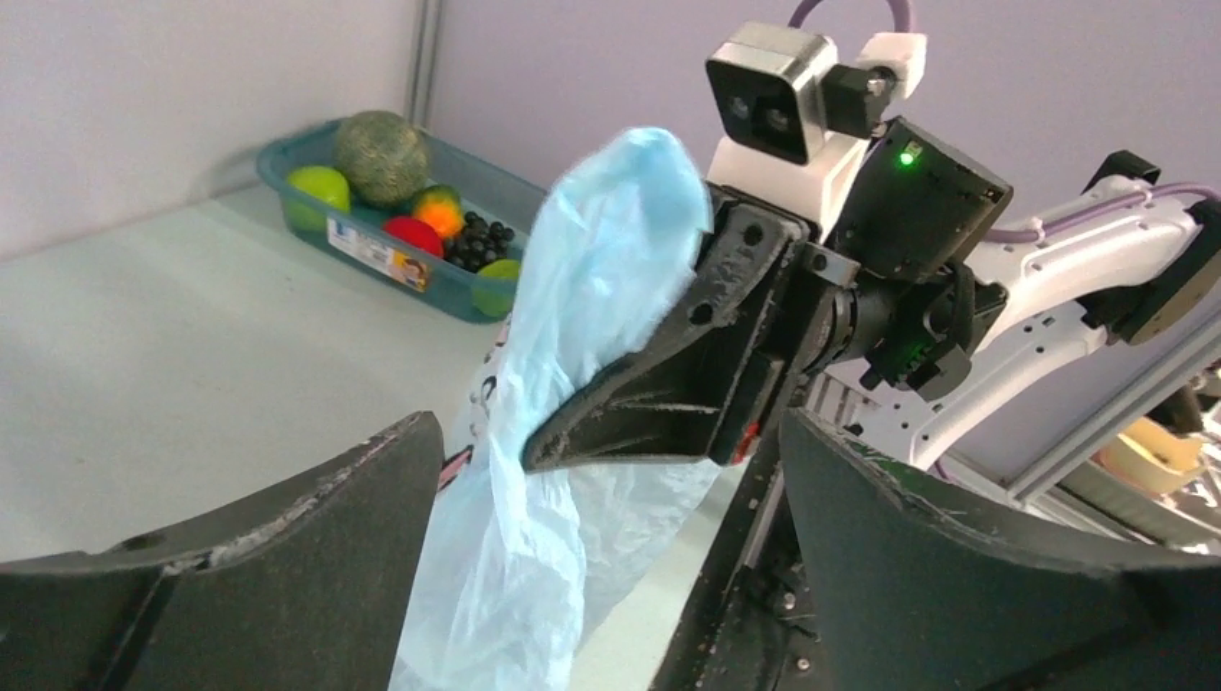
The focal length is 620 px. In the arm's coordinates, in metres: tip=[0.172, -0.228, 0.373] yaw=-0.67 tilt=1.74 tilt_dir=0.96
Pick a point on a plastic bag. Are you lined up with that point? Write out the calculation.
Plastic bag: at (544, 540)
Where the gripper would land, going straight down: (508, 644)
Gap right in the picture ~ 0.003 m
Gap up in the picture ~ 0.020 m
Picture right, in the arm's axes = (cos(yaw), sin(yaw)) = (cos(-0.67), sin(-0.67)) = (0.784, -0.621)
Picture up, in the arm's axes = (-sin(yaw), cos(yaw)) = (0.621, 0.784)
Move = gap right * picture right + gap up * picture up = 0.003 * (0.784, -0.621) + 0.020 * (0.621, 0.784) = (0.015, 0.014) m
Target = tip + move = (0.172, -0.228) + (0.015, 0.014) = (0.187, -0.214) m
Distance to move = sqrt(0.015**2 + 0.014**2) = 0.021 m
Lined up (within 0.02 m)? 0.021 >= 0.02, so no
